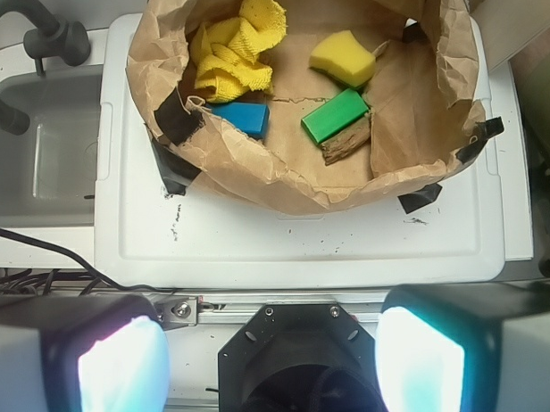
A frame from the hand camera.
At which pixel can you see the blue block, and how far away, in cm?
(243, 118), 27.6 cm
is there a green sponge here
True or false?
True
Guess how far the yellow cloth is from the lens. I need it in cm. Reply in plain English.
Looking through the camera, the yellow cloth is about 28.4 cm away.
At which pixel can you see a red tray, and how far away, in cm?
I don't see the red tray anywhere in the frame.
